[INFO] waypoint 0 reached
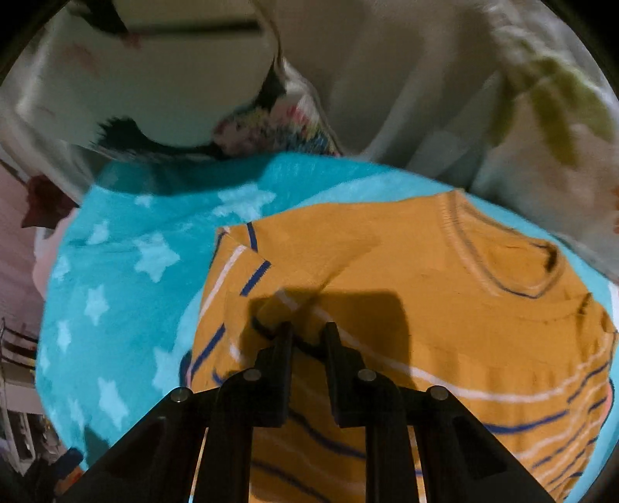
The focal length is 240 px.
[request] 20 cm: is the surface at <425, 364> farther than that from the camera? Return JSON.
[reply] {"estimate": false}
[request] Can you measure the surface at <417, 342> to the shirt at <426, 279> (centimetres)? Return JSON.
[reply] {"estimate_cm": 4.4}
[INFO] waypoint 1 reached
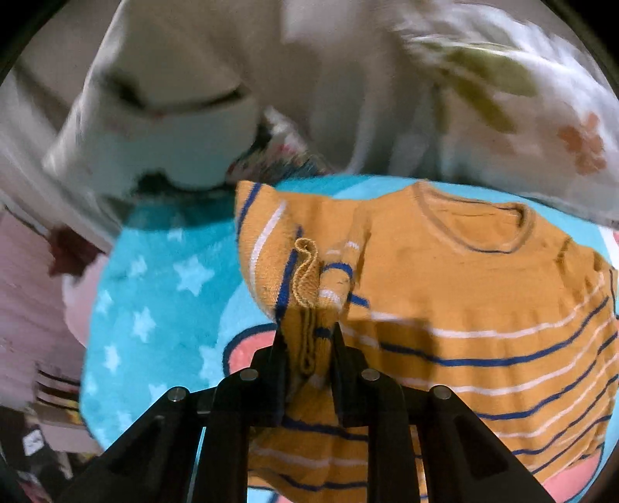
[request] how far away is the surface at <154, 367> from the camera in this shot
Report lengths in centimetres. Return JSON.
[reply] {"estimate_cm": 23.5}
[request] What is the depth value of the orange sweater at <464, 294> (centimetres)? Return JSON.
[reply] {"estimate_cm": 16.0}
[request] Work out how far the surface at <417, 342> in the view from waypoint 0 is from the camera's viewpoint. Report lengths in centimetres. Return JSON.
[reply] {"estimate_cm": 12.2}
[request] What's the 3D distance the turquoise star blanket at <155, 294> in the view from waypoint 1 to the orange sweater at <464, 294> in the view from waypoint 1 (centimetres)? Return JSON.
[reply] {"estimate_cm": 35.8}
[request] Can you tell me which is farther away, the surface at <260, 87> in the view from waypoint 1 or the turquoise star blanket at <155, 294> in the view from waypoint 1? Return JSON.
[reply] {"estimate": "turquoise star blanket at <155, 294> in the view from waypoint 1"}
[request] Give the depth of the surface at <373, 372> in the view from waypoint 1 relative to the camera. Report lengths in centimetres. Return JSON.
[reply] {"estimate_cm": 7.7}
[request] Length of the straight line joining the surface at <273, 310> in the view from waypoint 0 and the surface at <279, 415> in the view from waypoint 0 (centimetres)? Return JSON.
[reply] {"estimate_cm": 7.1}
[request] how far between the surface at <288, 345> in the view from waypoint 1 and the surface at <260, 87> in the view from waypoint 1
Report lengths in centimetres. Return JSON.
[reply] {"estimate_cm": 24.1}
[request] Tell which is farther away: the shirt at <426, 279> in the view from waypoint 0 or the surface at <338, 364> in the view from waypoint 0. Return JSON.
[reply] {"estimate": "shirt at <426, 279> in the view from waypoint 0"}
